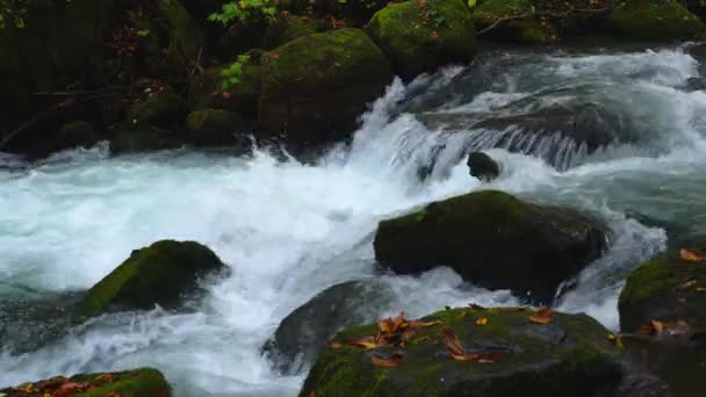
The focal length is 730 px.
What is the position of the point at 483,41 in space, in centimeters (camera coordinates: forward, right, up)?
(1292, 232, 279)

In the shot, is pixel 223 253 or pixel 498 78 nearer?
pixel 223 253

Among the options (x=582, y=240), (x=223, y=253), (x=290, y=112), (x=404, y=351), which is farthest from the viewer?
(x=290, y=112)

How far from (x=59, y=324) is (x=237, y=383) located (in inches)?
70.4

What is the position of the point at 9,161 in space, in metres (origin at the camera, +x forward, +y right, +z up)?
(10.99, -5.18, 0.55)

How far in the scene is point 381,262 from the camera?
6.52 meters

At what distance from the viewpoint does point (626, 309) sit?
440 cm

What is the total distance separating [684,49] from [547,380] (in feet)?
33.5

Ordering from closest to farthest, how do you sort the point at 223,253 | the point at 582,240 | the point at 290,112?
the point at 582,240 → the point at 223,253 → the point at 290,112

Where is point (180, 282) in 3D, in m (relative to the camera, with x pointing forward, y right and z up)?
(6.45, -1.53, -0.74)

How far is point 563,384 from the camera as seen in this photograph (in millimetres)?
3352

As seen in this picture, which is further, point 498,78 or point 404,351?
point 498,78

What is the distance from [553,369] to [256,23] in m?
11.2

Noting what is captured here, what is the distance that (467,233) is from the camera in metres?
5.93

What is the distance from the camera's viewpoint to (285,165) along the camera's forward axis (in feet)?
33.8

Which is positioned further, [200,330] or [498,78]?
[498,78]

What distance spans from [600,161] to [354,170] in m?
3.31

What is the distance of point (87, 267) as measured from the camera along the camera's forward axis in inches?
293

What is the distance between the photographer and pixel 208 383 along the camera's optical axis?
5.34 m

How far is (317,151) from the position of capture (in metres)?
10.5

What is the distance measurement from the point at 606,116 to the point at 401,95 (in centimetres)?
331

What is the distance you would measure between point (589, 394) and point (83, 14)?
35.4ft

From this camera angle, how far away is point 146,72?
41.4 feet
